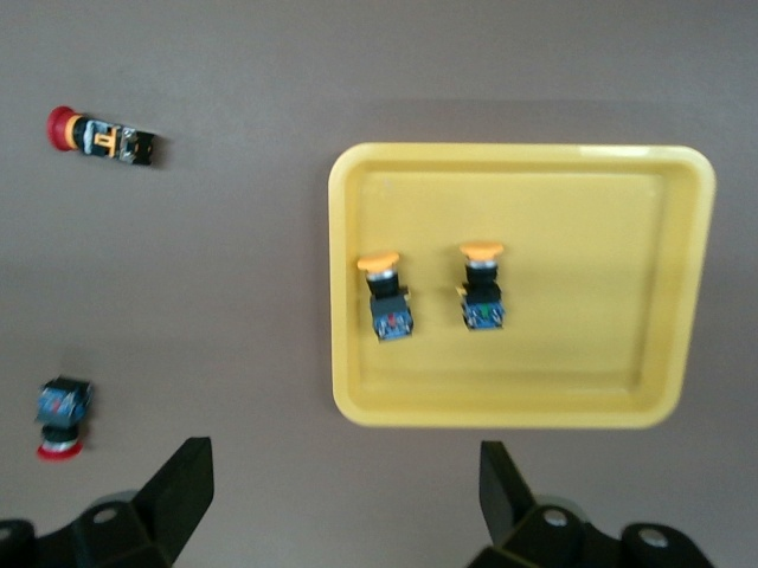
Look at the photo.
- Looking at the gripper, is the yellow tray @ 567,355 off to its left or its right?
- right
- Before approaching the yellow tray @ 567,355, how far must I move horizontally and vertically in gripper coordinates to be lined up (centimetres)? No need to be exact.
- right: 20cm; down: 4cm
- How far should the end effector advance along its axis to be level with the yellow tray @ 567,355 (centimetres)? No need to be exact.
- 29cm
